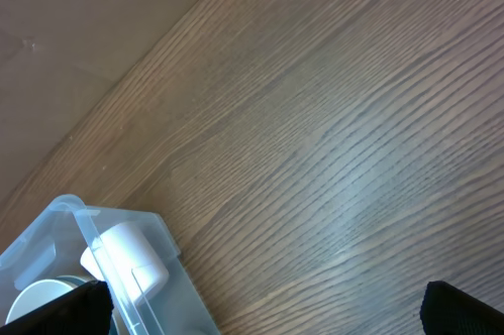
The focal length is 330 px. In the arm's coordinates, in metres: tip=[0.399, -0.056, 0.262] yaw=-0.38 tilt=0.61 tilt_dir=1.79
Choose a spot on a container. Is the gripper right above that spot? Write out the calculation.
Container: at (40, 256)
Going straight down, the gripper lands at: (356, 229)
Gap right in the image ≈ -0.353 m
Gap up in the image ≈ -0.039 m
Image right, in the arm's axes = (cos(yaw), sin(yaw)) = (cos(-0.38), sin(-0.38)) = (0.929, -0.371)
Image up, in the arm's axes = (-sin(yaw), cos(yaw)) = (0.371, 0.929)
Move = gap right × image right + gap up × image up = -0.353 × (0.929, -0.371) + (-0.039) × (0.371, 0.929) = (-0.342, 0.095) m
Goal = tip + move = (0.399, -0.056) + (-0.342, 0.095) = (0.057, 0.039) m
Distance to move = √((-0.342)² + 0.095²) = 0.355 m
Lined up (within 0.02 m)? 0.355 ≥ 0.02, so no
